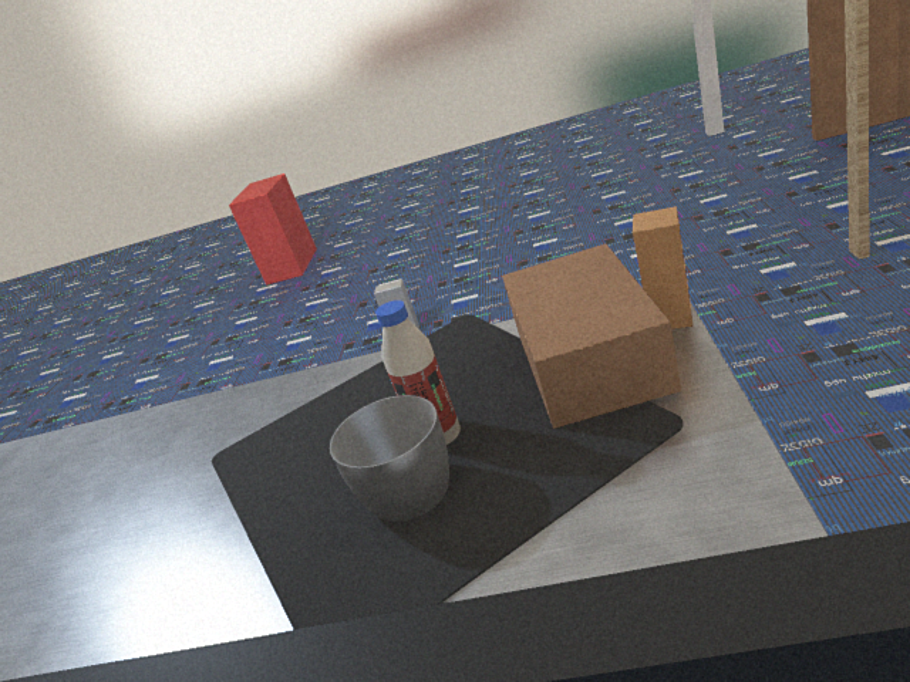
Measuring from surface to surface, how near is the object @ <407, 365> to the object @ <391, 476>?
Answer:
10 millimetres
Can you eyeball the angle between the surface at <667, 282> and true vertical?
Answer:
0 degrees
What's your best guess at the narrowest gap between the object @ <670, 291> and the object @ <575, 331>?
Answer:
12 millimetres
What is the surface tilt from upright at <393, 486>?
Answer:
4 degrees
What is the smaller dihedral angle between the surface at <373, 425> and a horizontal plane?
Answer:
87 degrees
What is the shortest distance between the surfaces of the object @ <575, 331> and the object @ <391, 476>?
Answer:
106 millimetres
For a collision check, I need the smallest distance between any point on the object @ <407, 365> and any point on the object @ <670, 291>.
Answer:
252 millimetres
